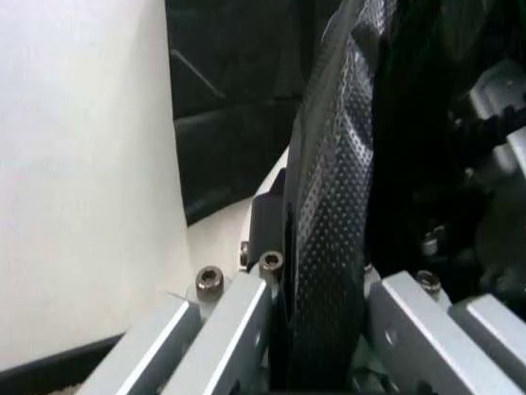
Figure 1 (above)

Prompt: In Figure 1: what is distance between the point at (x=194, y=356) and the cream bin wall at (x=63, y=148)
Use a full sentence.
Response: From the point at (x=194, y=356) to the cream bin wall at (x=63, y=148) it is 39.9 centimeters.

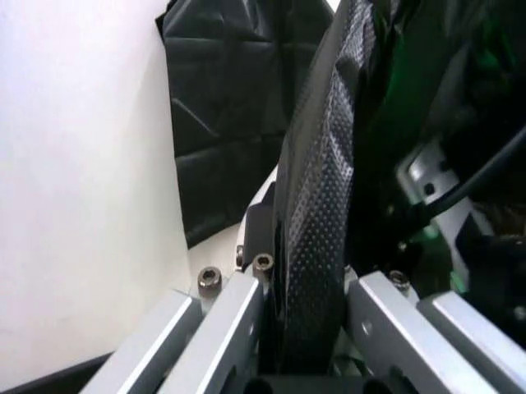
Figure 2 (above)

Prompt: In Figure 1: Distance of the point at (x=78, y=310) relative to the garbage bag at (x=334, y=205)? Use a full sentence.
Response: The segment joining the garbage bag at (x=334, y=205) and the point at (x=78, y=310) has a length of 48.1 centimeters.

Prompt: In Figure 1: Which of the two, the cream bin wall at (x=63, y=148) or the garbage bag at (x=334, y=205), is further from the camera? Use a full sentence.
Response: Comparing the garbage bag at (x=334, y=205) and the cream bin wall at (x=63, y=148), the more distant object is the cream bin wall.

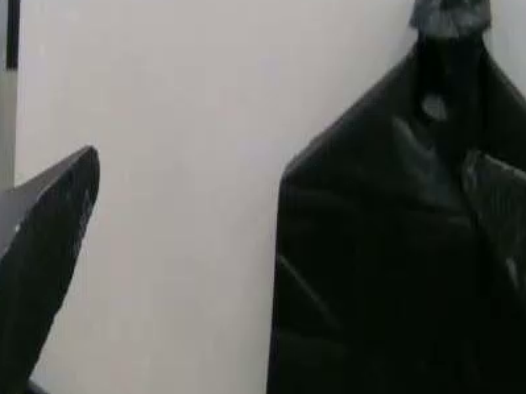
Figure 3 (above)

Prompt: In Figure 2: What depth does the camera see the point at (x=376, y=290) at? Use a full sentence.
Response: The camera sees the point at (x=376, y=290) at a depth of 7.9 centimeters.

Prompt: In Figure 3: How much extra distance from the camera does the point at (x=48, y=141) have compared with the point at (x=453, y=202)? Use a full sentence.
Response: The depth gap between the point at (x=453, y=202) and the farther point at (x=48, y=141) is 33.0 centimeters.

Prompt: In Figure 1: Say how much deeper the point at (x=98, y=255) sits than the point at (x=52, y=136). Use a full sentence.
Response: With the point at (x=52, y=136) set to zero depth, the point at (x=98, y=255) sits at 6.4 centimeters.

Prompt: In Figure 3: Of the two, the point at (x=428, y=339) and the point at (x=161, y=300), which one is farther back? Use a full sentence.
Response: Out of the point at (x=428, y=339) and the point at (x=161, y=300), the one further from the camera is the point at (x=161, y=300).

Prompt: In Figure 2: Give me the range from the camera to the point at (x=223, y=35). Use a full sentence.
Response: The estimated depth of the point at (x=223, y=35) from the camera is 38.5 centimeters.

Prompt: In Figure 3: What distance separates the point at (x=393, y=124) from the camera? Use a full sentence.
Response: The distance between the lens and the point at (x=393, y=124) is 42.4 centimeters.

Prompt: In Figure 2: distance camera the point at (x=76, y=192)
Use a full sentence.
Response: Relative to the camera, the point at (x=76, y=192) sits at a depth of 38.0 centimeters.

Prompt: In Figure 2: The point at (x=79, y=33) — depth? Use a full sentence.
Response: The point at (x=79, y=33) has a depth from the camera of 33.9 centimeters.

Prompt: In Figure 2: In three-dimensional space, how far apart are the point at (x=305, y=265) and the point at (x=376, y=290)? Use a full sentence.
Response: As the crow flies, the point at (x=305, y=265) to the point at (x=376, y=290) is 2.2 centimeters.

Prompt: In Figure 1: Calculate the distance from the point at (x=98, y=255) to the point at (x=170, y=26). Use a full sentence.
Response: The Euclidean distance from the point at (x=98, y=255) to the point at (x=170, y=26) measures 25.9 centimeters.

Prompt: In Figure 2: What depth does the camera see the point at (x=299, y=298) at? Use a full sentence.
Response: Measured from the camera, the point at (x=299, y=298) is 8.1 centimeters away.

